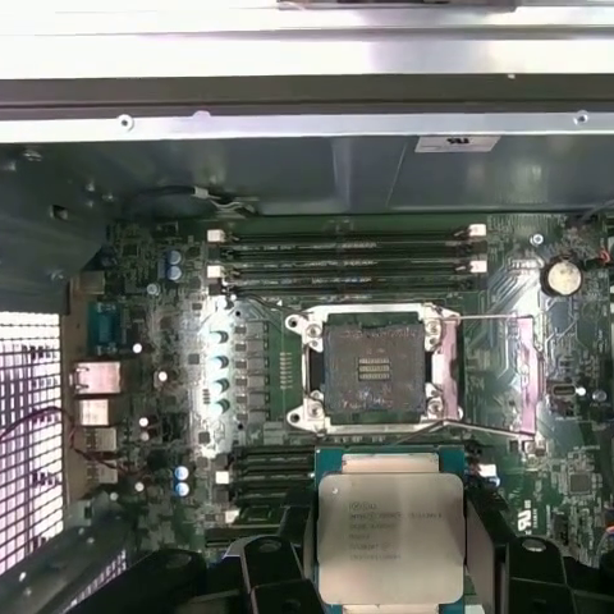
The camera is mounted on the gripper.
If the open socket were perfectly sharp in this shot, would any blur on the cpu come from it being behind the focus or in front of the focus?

in front of the focus

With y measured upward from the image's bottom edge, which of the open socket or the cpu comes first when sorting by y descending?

the open socket

